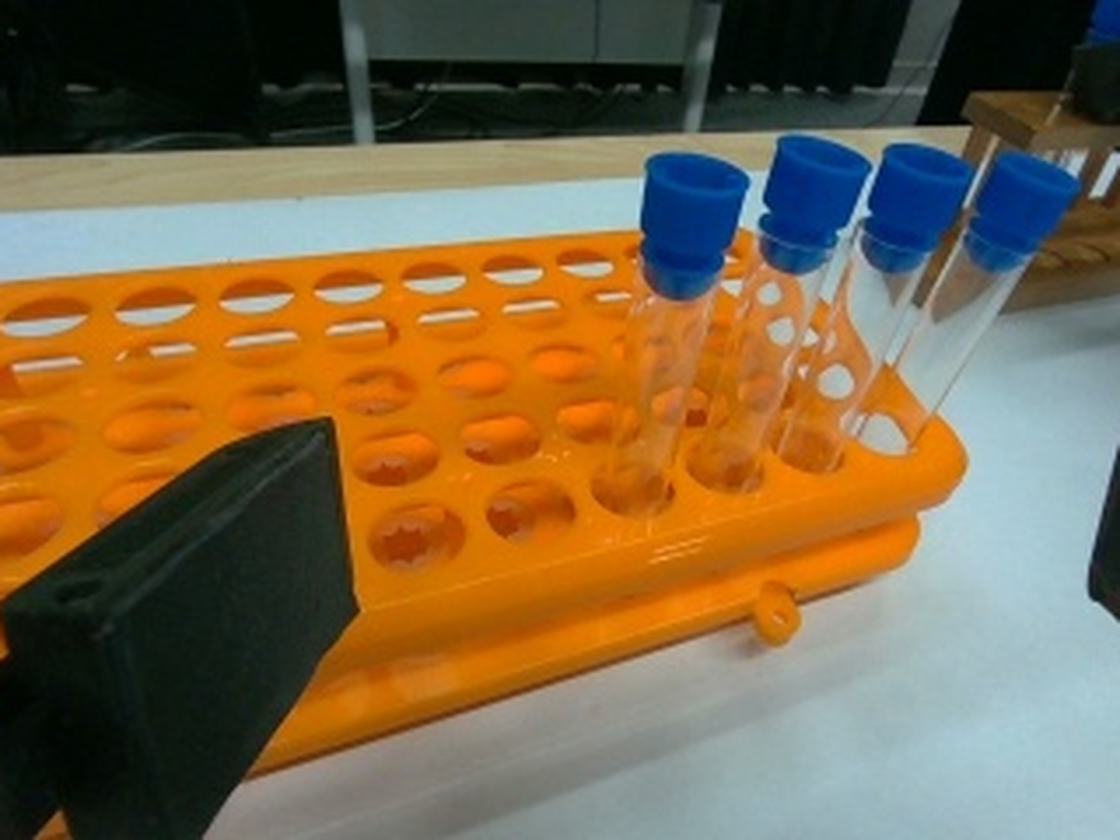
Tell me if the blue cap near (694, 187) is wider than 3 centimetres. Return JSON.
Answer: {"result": false}
